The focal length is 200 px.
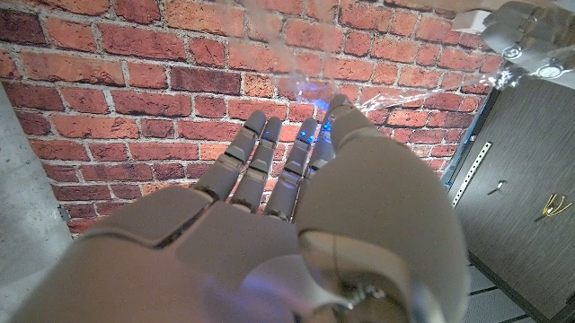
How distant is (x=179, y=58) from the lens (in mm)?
525

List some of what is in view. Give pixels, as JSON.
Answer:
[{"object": "wrap", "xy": [394, 99]}]

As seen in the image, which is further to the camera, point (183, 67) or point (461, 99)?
point (461, 99)

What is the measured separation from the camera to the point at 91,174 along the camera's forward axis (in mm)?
608

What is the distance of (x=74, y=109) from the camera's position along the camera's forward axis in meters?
0.519

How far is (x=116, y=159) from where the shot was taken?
60.2 centimetres

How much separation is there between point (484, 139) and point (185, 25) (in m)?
2.286

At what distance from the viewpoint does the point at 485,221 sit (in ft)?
5.614

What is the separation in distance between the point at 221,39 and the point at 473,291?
2.346 meters

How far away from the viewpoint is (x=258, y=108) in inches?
24.91

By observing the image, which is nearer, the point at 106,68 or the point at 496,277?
the point at 106,68

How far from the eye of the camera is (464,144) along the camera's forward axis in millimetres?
1862

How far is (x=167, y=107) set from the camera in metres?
0.569

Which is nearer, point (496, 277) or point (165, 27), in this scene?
point (165, 27)

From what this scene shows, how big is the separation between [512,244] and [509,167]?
0.553m

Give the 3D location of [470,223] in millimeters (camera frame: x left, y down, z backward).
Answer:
(-1633, 467, -1821)

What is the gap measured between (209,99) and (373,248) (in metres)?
0.634

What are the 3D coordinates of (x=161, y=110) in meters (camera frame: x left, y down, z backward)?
(0.371, -0.152, -0.569)
